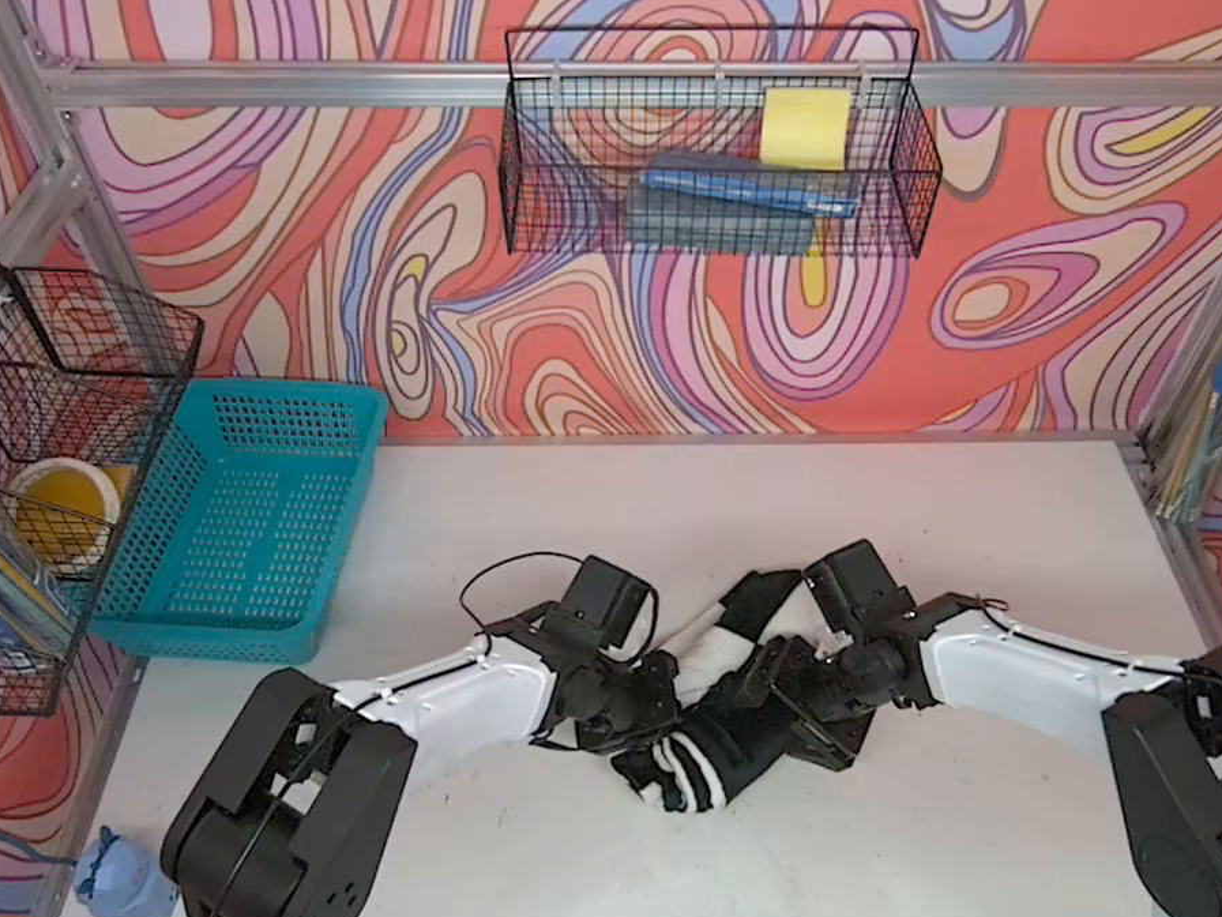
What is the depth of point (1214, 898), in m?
0.498
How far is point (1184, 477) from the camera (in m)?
1.135
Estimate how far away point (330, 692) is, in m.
0.541
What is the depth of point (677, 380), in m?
1.206
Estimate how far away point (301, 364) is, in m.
1.179
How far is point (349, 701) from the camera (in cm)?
53.5
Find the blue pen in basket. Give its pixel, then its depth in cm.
(715, 185), 89.4 cm
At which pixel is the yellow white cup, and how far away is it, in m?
(66, 511), 0.715 m
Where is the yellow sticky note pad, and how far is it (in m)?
(800, 128), 0.909 m
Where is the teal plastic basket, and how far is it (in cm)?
(235, 542), 112.9 cm
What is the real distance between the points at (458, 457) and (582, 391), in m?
0.181
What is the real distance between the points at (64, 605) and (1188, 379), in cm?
119.6
